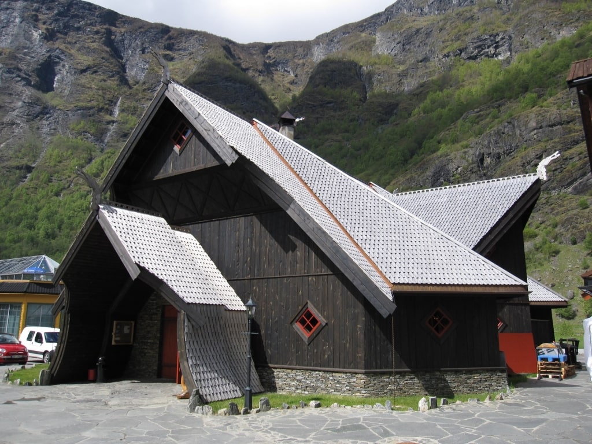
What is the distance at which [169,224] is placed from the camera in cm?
1675

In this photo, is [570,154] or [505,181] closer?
[505,181]

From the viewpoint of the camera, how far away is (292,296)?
45.1ft

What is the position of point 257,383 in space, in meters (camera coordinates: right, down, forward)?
(-0.98, 4.12, 13.33)

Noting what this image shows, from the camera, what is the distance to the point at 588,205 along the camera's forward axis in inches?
2232

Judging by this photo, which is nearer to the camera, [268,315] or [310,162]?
[268,315]

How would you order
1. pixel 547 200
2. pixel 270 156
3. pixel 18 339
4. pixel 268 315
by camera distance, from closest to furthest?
pixel 268 315 → pixel 270 156 → pixel 18 339 → pixel 547 200

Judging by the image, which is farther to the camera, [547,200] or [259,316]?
[547,200]

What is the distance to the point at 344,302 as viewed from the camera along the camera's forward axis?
12836 millimetres

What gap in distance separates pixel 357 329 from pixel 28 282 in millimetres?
24087

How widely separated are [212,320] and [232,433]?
4.09m

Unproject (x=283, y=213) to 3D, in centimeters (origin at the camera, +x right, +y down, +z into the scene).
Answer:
(-34, -24, 1422)

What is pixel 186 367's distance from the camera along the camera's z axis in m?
11.7

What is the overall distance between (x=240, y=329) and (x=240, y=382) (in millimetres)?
1490

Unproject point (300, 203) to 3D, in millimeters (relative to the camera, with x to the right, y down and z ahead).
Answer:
(127, -486, 13500)

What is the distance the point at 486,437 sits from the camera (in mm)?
8859

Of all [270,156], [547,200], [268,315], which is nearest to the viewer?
[268,315]

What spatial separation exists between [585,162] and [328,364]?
192 feet

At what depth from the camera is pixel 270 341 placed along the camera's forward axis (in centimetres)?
1391

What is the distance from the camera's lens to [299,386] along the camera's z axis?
13.2 metres

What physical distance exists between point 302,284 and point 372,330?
7.24 ft

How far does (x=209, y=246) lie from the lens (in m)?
15.7

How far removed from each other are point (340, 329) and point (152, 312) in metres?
6.70
